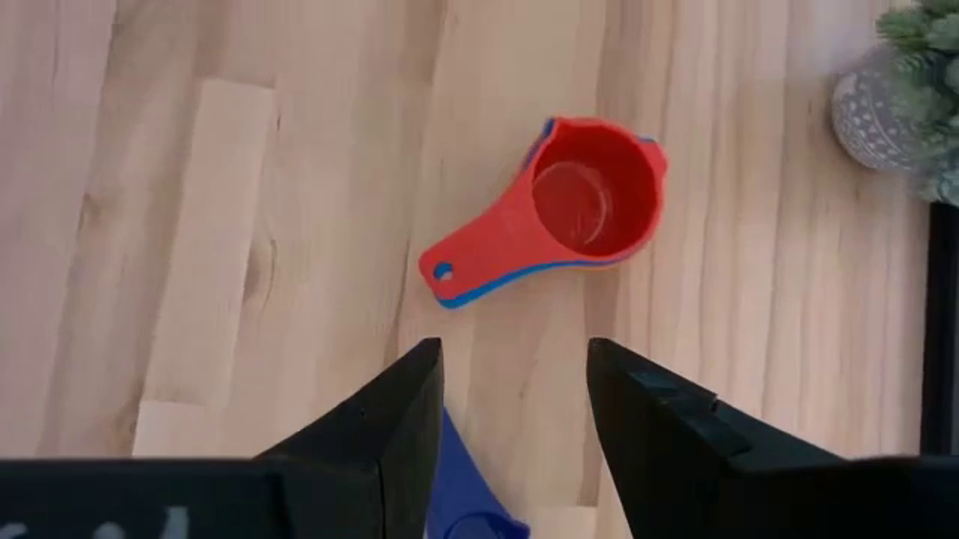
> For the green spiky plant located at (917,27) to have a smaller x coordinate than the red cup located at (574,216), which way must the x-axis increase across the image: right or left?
Left
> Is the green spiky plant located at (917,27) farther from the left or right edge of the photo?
Left
